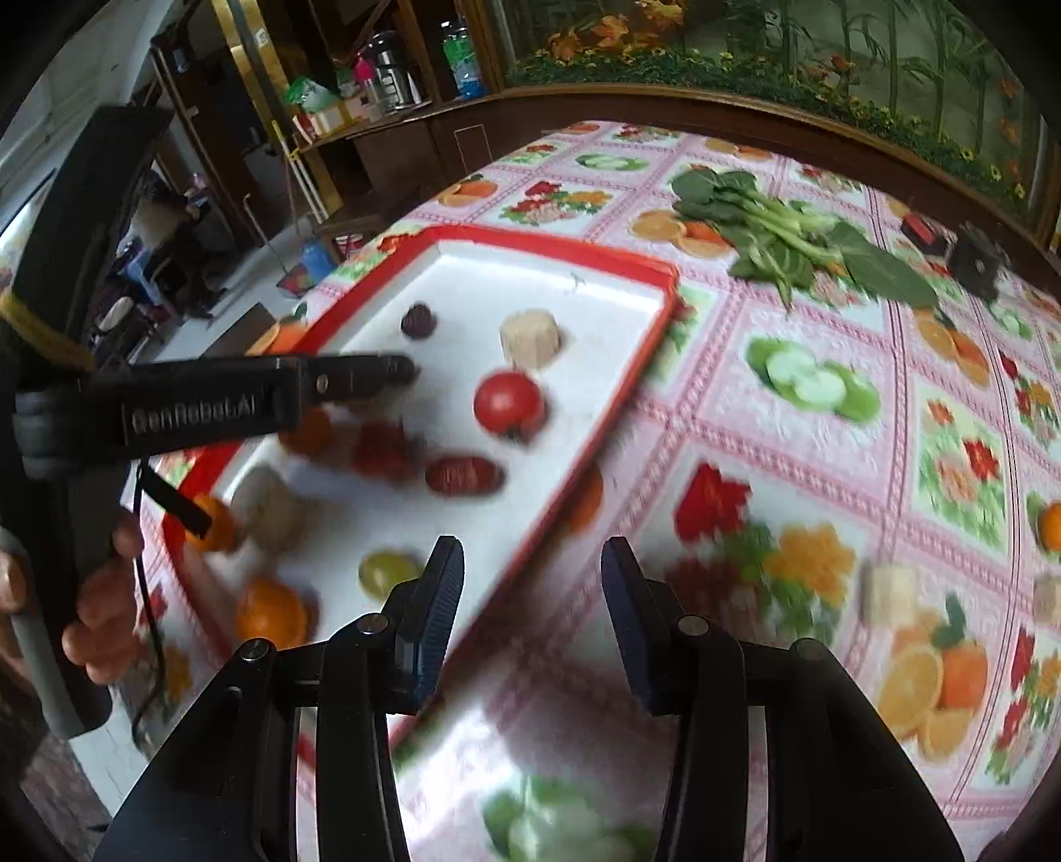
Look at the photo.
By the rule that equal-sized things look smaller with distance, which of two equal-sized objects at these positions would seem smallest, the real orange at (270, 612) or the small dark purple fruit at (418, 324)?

the small dark purple fruit

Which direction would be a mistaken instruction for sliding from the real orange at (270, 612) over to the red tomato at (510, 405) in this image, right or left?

left

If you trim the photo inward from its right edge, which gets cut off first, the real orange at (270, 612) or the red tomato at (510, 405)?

the red tomato

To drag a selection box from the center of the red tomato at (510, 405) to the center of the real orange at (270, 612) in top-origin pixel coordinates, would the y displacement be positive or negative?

positive

